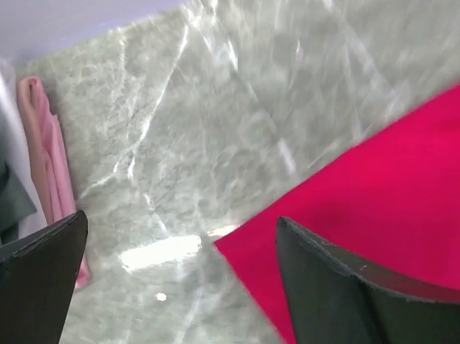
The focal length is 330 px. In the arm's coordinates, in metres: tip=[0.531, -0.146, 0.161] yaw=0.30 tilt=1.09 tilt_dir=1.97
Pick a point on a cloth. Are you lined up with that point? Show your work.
Cloth: at (370, 202)
Spot straight below the gripper: (216, 235)
Error right in the picture ≈ 0.125 m
Error up in the picture ≈ 0.026 m
Picture right, in the arm's axes = (cos(yaw), sin(yaw)) = (cos(0.30), sin(0.30)) = (0.955, 0.296)
Picture up, in the arm's axes = (-sin(yaw), cos(yaw)) = (-0.296, 0.955)
Move = error right * picture right + error up * picture up = 0.125 * (0.955, 0.296) + 0.026 * (-0.296, 0.955) = (0.112, 0.062) m
New position = tip + move = (0.531, -0.146) + (0.112, 0.062) = (0.643, -0.084) m
Length of the move = sqrt(0.112^2 + 0.062^2) = 0.128 m
Lined up (within 0.02 m)? 0.128 >= 0.02, so no
